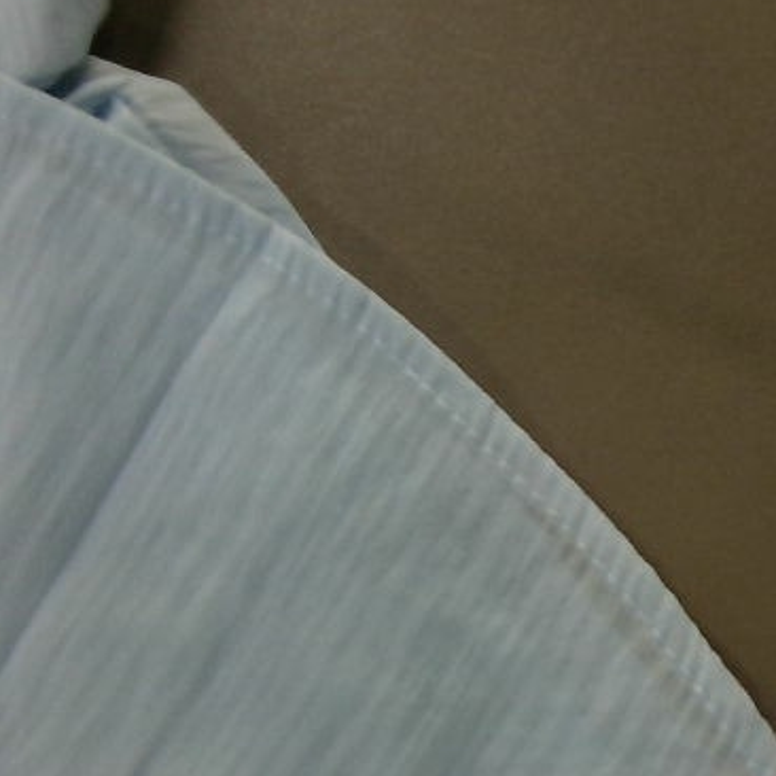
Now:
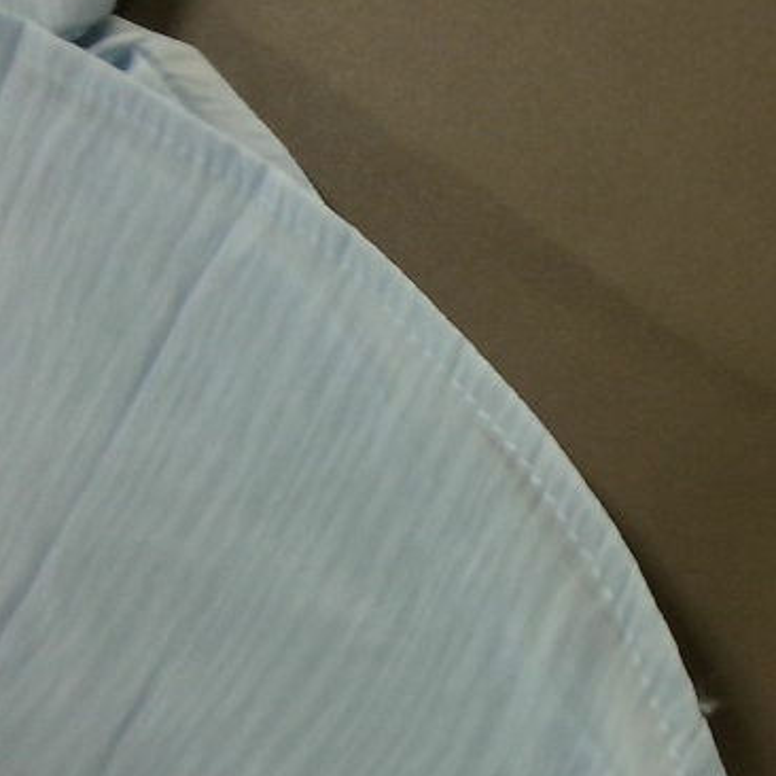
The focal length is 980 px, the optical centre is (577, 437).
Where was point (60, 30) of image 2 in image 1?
[28, 79]
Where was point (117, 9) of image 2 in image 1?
[92, 51]
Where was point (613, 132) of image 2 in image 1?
[641, 179]
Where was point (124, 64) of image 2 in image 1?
[102, 113]
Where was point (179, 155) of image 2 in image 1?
[162, 211]
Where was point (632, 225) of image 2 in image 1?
[665, 280]
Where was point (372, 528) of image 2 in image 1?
[383, 622]
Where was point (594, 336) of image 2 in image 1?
[626, 402]
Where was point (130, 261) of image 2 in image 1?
[109, 328]
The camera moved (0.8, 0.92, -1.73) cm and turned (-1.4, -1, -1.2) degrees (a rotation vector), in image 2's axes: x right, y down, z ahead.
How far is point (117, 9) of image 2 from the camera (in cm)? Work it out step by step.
Same point in image 1: (92, 51)
Lens distortion: small
Corrected for the turn = (92, 51) rotated by (1.4, 1, 1.2) degrees = (117, 16)
Parallax in y = 16 - 9 = 7 px, too small to triangulate
Estimated depth ~ 19.9 cm
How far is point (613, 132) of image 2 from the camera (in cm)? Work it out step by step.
Same point in image 1: (641, 179)
Lens distortion: small
Corrected for the turn = (641, 179) rotated by (1.4, 1, 1.2) degrees = (664, 154)
Parallax in x = 664 - 613 = 51 px
Pixels from centre = 664 - 577 = 87 px
Depth = (focal length * move right - pixels from centre * move ahead) / parallax = (980 * 0.8 - 87 * (-1.73)) / 51 = (784 - (-150.51)) / 51 = 934.51 / 51 = 18.3 cm
